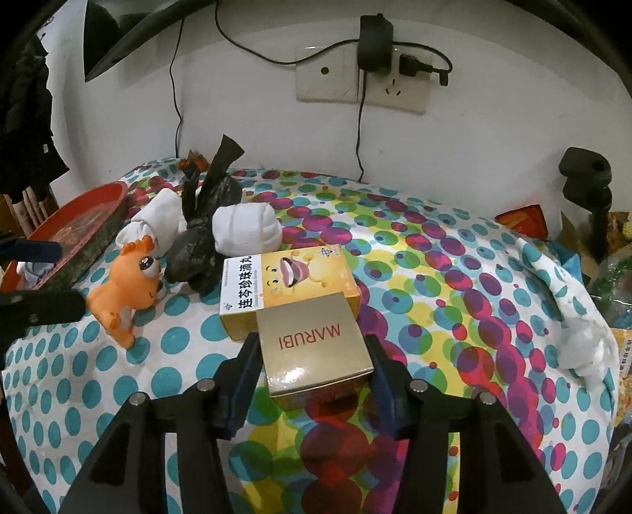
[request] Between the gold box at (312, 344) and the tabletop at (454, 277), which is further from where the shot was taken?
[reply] the tabletop
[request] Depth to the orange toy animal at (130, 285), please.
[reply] 13.8 centimeters
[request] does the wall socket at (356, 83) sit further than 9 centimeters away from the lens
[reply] yes
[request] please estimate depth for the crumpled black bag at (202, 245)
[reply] 16.4 centimeters
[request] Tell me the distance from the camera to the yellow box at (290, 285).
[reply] 14.8 centimeters
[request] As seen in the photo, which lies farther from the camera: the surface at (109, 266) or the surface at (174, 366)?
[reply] the surface at (109, 266)
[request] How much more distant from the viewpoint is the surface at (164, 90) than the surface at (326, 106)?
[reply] 4.7 centimeters
